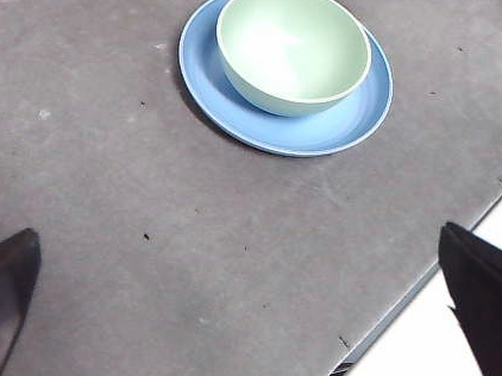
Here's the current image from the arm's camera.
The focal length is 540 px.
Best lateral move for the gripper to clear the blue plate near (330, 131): left.
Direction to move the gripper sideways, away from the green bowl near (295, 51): left.
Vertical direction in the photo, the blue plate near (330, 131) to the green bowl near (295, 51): up.
